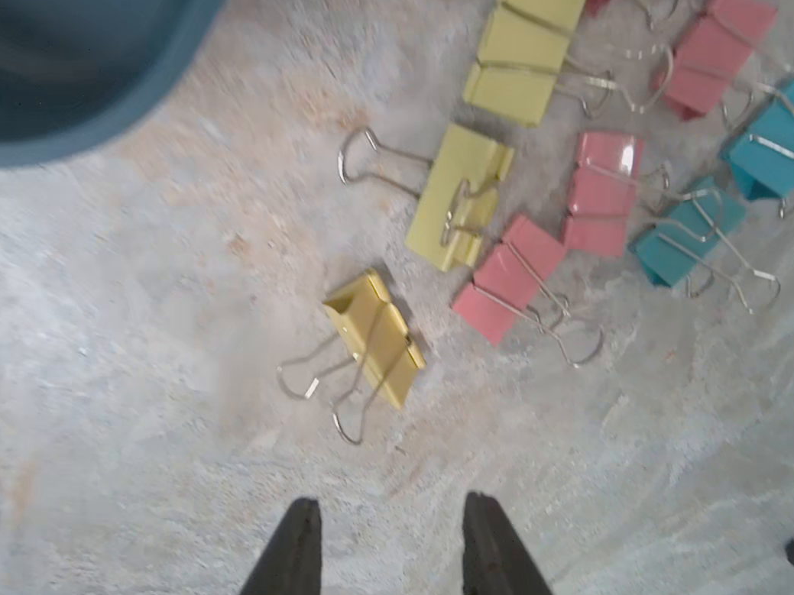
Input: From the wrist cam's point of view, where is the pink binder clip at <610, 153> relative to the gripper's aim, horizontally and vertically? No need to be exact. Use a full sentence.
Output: Relative to where the gripper currently aims, the pink binder clip at <610, 153> lies 9 cm right and 2 cm up.
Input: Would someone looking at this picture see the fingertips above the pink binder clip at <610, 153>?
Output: No.
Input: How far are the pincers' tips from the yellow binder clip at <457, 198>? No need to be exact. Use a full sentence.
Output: Distance from the claw tips to the yellow binder clip at <457, 198> is estimated at 12 cm.
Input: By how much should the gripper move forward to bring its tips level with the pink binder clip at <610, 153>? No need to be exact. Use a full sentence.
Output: For the fingertips to be even with the pink binder clip at <610, 153>, the arm must advance 15 cm.
